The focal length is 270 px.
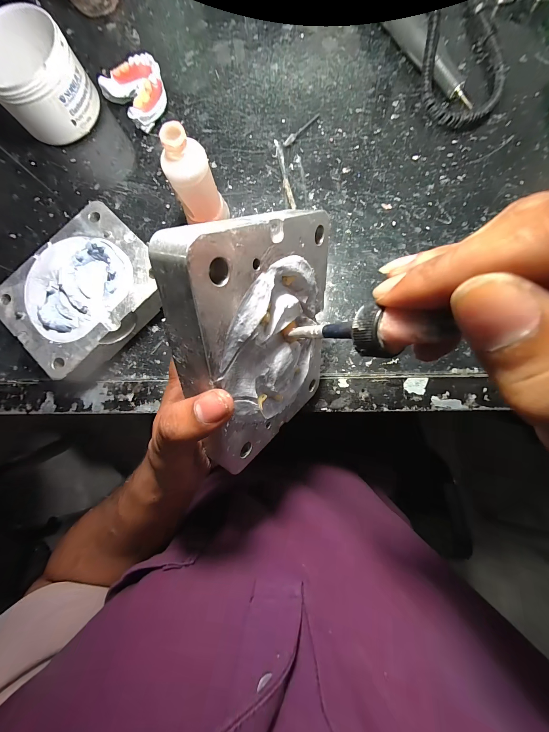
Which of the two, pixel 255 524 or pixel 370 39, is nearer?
pixel 255 524

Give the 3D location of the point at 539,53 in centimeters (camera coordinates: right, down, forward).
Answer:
(27.2, -32.0, 27.6)

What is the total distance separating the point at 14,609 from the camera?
230mm

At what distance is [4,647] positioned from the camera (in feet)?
0.70

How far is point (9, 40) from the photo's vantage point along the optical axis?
25.2 centimetres

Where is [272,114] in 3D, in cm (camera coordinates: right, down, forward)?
(-0.2, -27.2, 29.1)

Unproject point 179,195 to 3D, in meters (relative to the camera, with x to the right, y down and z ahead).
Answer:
(-0.081, -0.145, 0.230)

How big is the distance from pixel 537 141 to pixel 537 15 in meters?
0.15

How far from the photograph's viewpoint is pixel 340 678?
0.14m

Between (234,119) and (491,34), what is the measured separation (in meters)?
0.27

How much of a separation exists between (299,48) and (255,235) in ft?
1.13

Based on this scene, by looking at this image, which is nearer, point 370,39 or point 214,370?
point 214,370

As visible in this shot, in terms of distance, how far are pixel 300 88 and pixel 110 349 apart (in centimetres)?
34.2

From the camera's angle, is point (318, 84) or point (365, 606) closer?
point (365, 606)

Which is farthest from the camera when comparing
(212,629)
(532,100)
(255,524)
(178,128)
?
(532,100)

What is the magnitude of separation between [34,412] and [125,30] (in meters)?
0.45

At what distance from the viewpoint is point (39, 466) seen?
94.0 cm

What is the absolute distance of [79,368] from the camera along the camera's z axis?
0.784 ft

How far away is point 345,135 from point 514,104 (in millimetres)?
170

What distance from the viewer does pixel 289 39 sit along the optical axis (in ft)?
0.98

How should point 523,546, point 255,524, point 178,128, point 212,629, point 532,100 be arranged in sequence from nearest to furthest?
1. point 212,629
2. point 178,128
3. point 255,524
4. point 532,100
5. point 523,546

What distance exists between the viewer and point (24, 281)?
24.4 centimetres

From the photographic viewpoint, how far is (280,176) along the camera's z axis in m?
0.28
